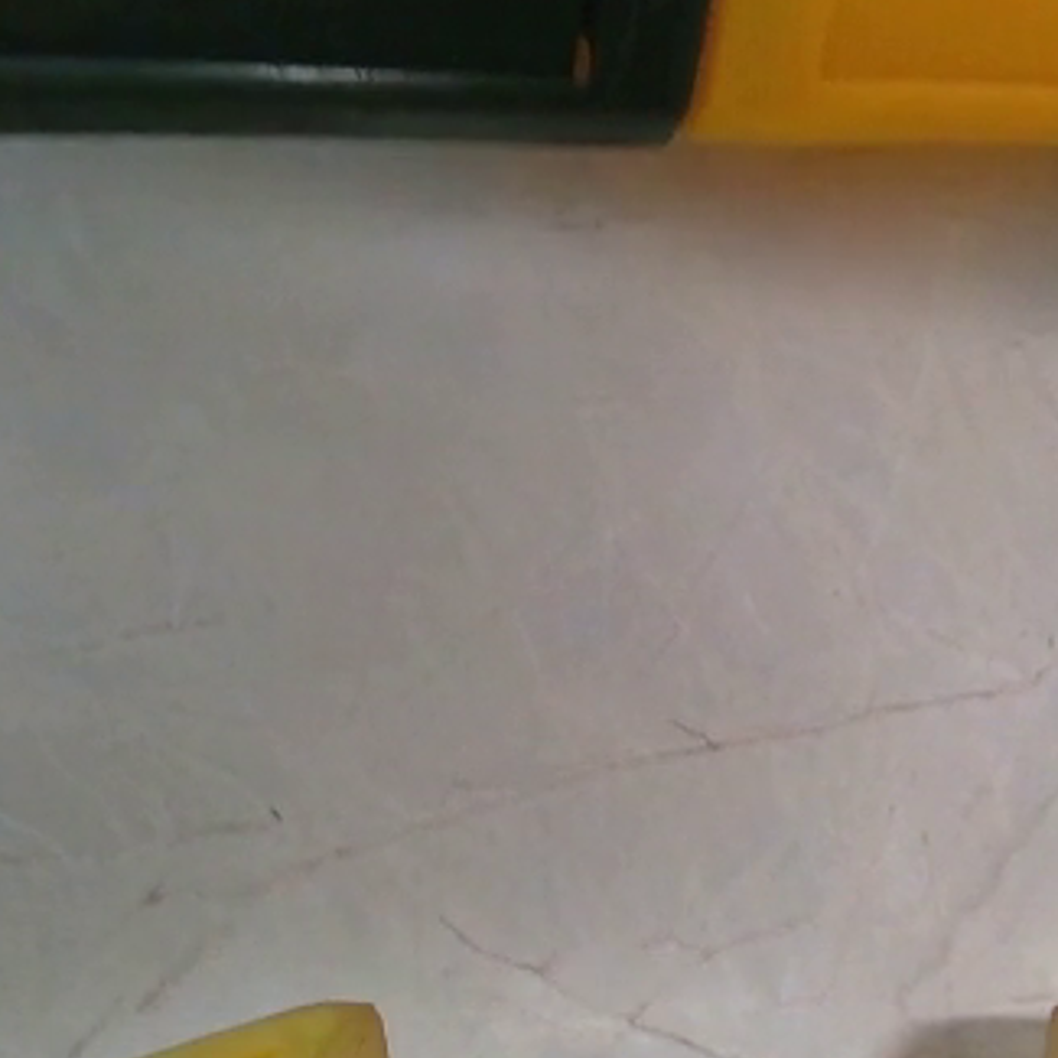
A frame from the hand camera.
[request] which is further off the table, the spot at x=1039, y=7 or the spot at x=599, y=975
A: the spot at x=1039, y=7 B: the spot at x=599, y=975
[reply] A: the spot at x=1039, y=7
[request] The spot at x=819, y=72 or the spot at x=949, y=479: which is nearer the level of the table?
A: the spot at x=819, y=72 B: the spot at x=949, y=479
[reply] B: the spot at x=949, y=479
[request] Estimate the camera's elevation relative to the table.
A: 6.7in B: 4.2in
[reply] A: 6.7in
